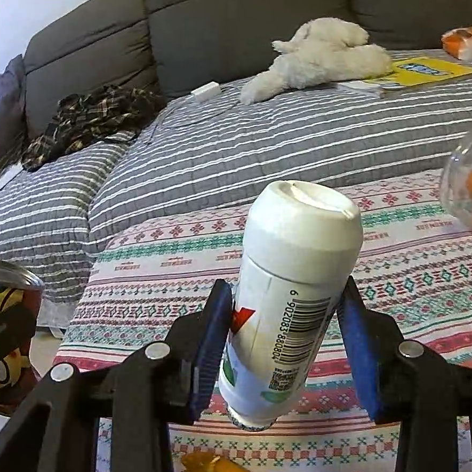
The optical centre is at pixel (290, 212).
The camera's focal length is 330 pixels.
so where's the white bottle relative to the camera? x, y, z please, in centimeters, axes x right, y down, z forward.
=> [0.6, 0.6, 8.9]
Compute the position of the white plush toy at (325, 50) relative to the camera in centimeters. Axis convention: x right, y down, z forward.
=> [7.5, -28.2, 54.3]
